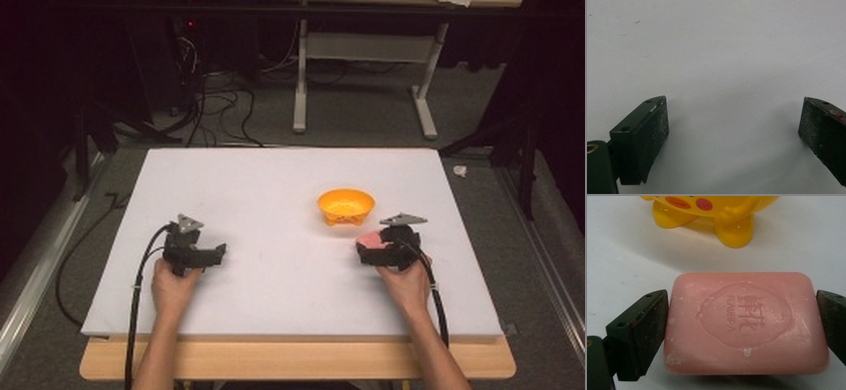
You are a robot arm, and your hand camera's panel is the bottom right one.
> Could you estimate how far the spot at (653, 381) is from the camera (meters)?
0.099m.
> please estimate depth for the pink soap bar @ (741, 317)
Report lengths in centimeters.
That's 7.3cm.
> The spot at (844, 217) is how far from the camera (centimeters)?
Close to 15.0cm.
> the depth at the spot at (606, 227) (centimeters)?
15.7cm.
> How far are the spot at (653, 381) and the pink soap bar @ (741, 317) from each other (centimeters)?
Approximately 6.5cm.
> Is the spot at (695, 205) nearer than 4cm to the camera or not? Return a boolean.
false
